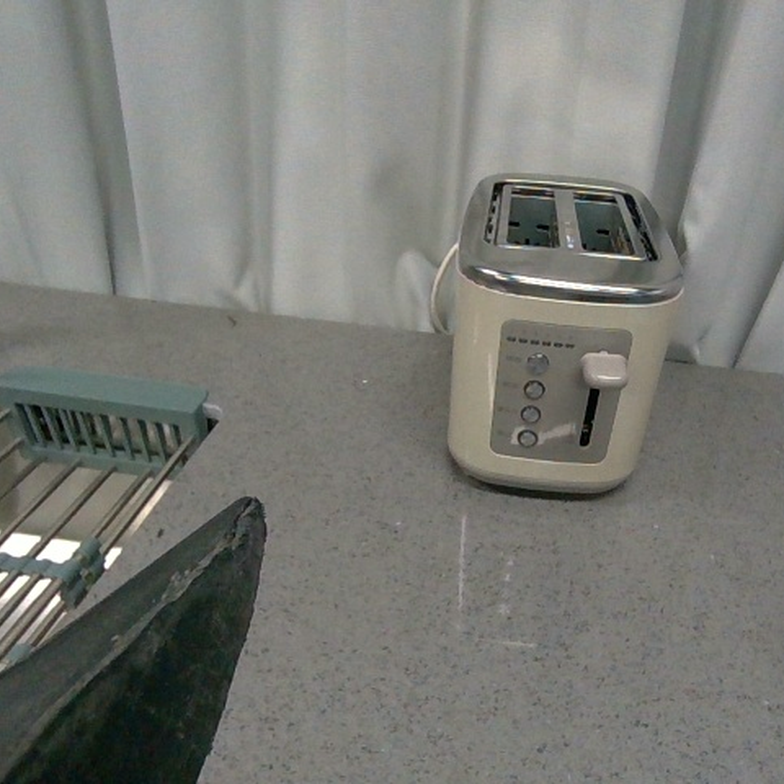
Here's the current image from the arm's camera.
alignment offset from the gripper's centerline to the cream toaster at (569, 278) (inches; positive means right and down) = 2.1, 2.7
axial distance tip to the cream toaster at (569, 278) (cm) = 30.7
